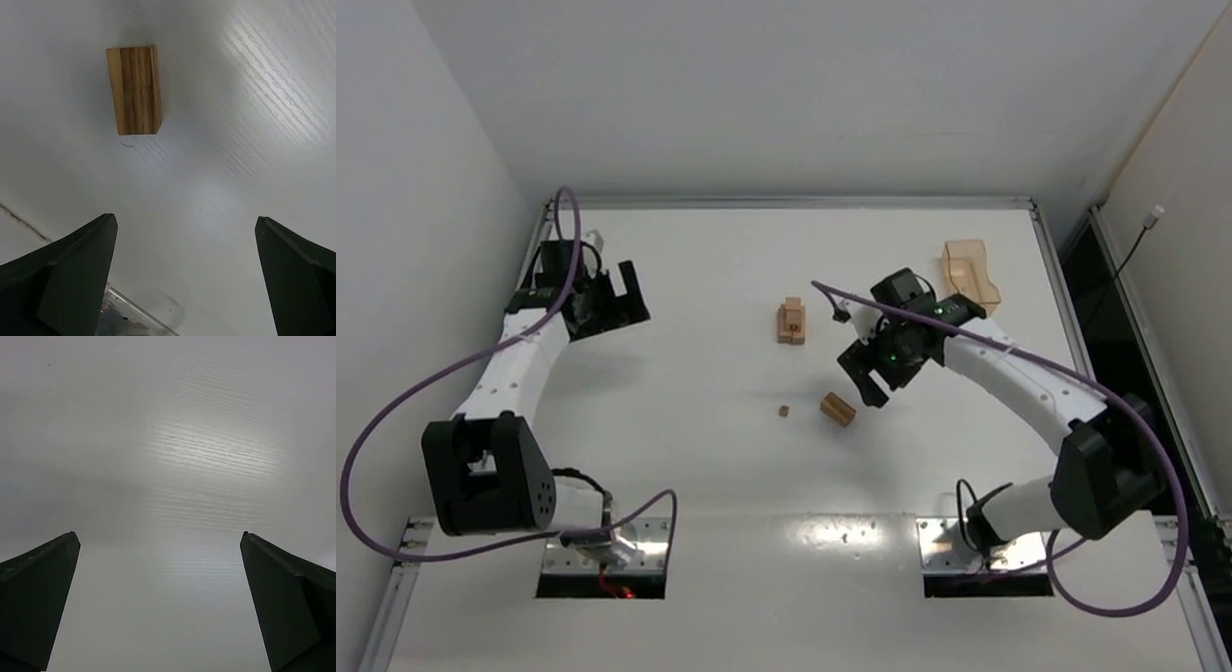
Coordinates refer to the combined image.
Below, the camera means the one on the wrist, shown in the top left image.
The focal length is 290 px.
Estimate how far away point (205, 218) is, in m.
0.278
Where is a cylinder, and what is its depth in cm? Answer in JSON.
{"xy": [134, 90], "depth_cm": 19.9}
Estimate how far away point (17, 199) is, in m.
0.280
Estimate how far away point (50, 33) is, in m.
0.211
